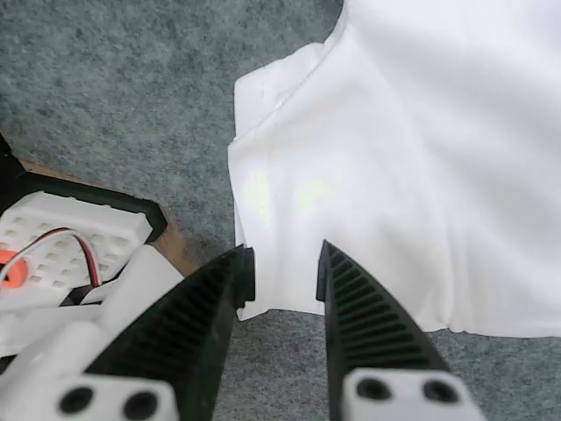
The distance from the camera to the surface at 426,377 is 7.8 centimeters.
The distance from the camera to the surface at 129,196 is 17.6 centimeters.
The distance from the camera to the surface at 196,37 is 14.3 centimeters.
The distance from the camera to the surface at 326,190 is 16.1 centimeters.
